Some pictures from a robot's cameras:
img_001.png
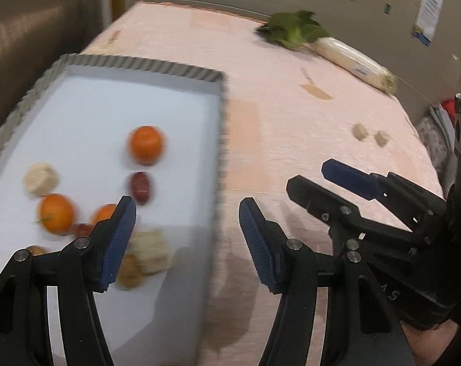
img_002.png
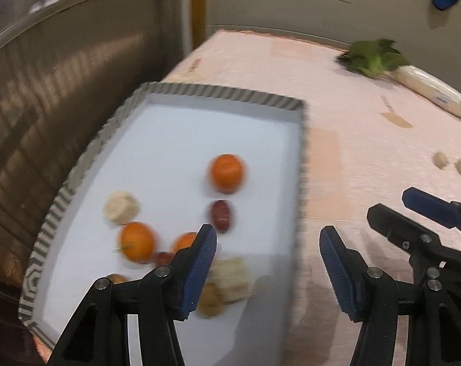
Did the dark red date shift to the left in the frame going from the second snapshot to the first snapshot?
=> Yes
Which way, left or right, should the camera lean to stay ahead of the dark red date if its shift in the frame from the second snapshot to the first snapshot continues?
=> Left
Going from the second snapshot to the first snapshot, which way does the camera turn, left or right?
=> Right
